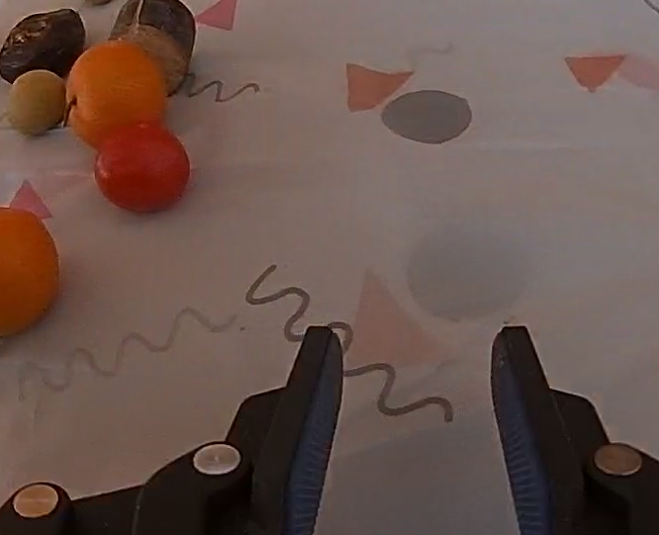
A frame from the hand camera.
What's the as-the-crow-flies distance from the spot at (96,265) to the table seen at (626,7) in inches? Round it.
9
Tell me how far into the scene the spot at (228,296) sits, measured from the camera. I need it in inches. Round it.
7
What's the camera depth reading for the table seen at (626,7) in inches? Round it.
8
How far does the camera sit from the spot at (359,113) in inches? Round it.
8
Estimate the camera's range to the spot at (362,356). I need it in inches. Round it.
6
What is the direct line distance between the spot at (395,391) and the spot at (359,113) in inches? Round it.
4
